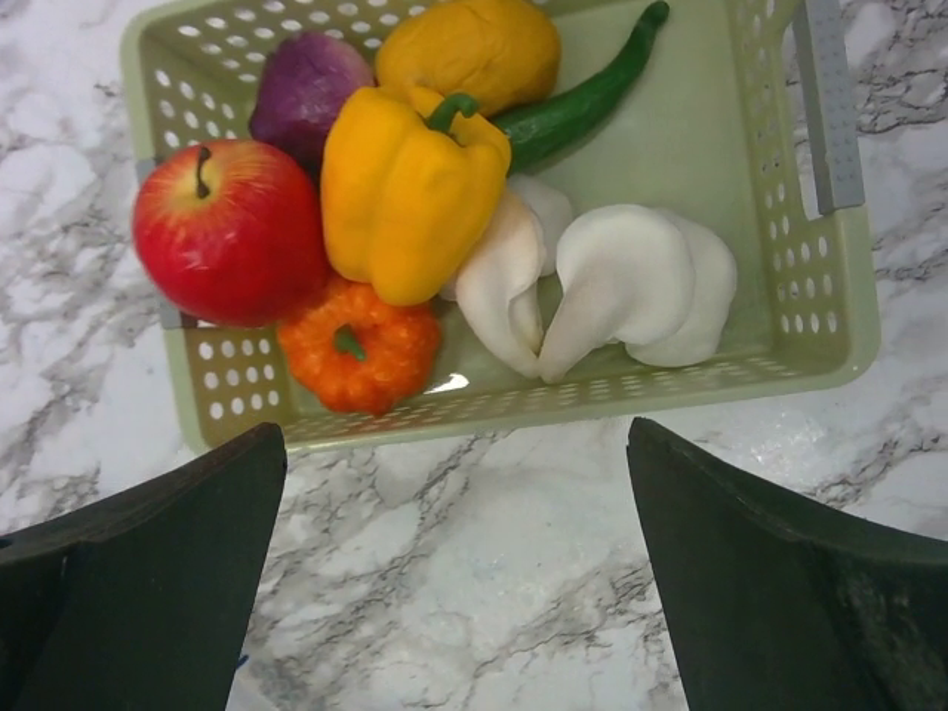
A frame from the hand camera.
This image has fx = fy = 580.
Is the gripper going to be short of the glossy yellow oval toy fruit at pixel column 492, row 51 even after moving 40 centimetres in the direction it points?
Answer: no
Is the gripper going to be short of the yellow pepper at pixel column 412, row 181 even after moving 20 centimetres in the direction it points?
Answer: no
Is the gripper going to be short of the pale green basket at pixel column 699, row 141 even after moving 10 centimetres in the direction it points?
Answer: yes
Left or right: where is the pale green basket relative to the jaws?
Answer: right
